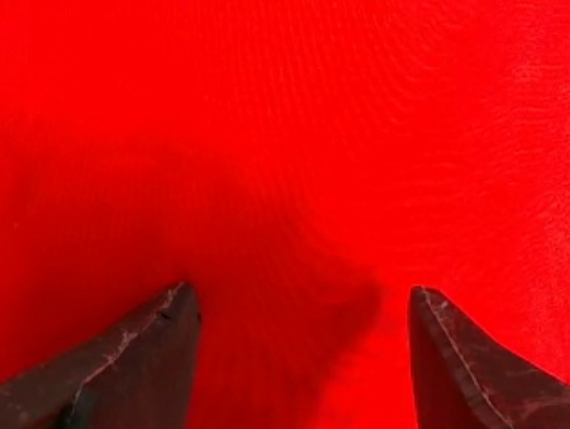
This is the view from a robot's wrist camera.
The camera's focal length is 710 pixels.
Operator: Say which is nearer to the lens: point column 438, row 66 or point column 73, row 76. Answer in a sentence.
Robot: Point column 73, row 76 sits closer.
Operator: Is point column 324, row 214 less than 30 cm from the camera?
Robot: yep
Operator: What's the as-the-crow-flies distance from point column 400, row 395 to point column 473, row 428? Tell me briefly.
Robot: Just about 9.6 cm.
Operator: Report the depth value at point column 473, row 428. Tell me briefly.
Robot: 8.0 cm or so.
Operator: distance point column 73, row 76 and point column 85, row 51
Tell me briefly.
Robot: 0.5 cm
Operator: i need the depth for point column 85, row 51
Tell me briefly.
Robot: Around 12.4 cm.
Operator: If you stretched a string from point column 324, row 214 straight to point column 569, row 259, how long would it be? Answer in a sentence.
Robot: My estimate is 7.2 cm.
